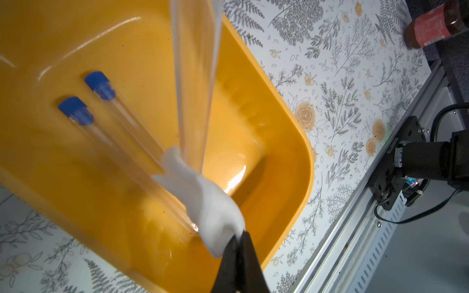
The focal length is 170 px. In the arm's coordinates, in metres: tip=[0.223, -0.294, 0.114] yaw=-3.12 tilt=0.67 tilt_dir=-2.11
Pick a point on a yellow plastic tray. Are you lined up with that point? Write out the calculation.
Yellow plastic tray: at (62, 39)
Going straight down, the gripper lands at: (203, 202)
Offset right in the picture ≈ -0.117 m
Offset up in the picture ≈ 0.132 m
Picture right, in the arm's axes = (cos(yaw), sin(yaw)) = (cos(-3.12), sin(-3.12)) = (-1.000, -0.022)
Picture up, in the arm's axes = (-sin(yaw), cos(yaw)) = (0.022, -1.000)
Move = offset right × picture right + offset up × picture up = -0.117 × (-1.000, -0.022) + 0.132 × (0.022, -1.000) = (0.120, -0.129) m
New position = tip + move = (0.223, -0.294) + (0.120, -0.129) = (0.343, -0.423) m
Length of the move = √(0.120² + (-0.129)²) = 0.176 m
Lined up (within 0.02 m)? 0.176 ≥ 0.02, so no
